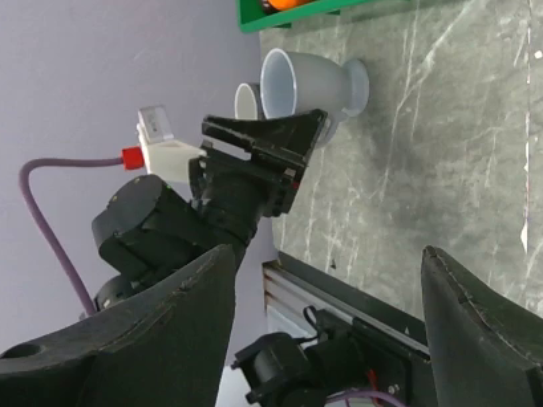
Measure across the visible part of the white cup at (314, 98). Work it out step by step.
Real span ≈ 11.5 cm
Opposite edges: (262, 92), (365, 105)
Span in pixels = √((365 - 262)² + (105 - 92)²) = 104 px
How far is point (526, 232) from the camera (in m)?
0.412
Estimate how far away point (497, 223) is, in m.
0.437
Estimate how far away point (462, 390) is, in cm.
9.4
